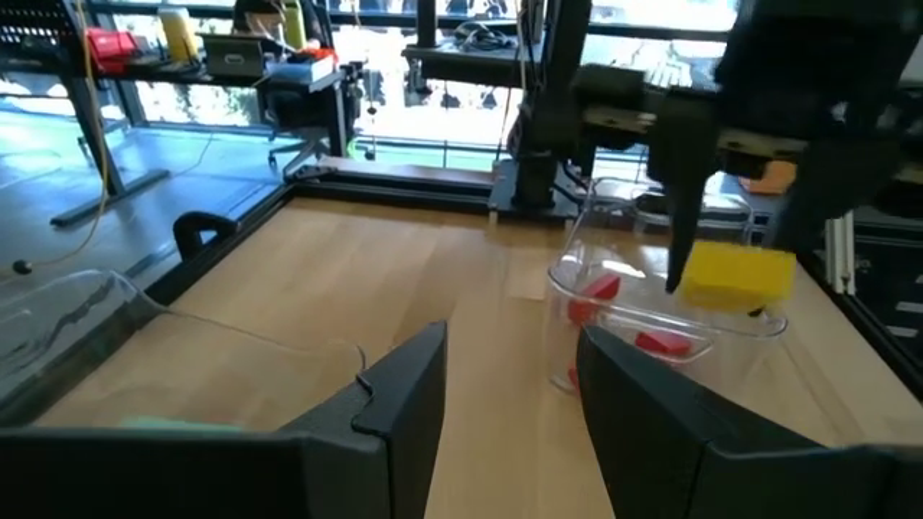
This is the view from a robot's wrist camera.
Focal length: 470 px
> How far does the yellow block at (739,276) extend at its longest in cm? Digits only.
4.4
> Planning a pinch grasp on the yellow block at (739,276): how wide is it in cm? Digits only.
2.9
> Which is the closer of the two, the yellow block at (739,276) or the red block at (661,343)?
yellow block
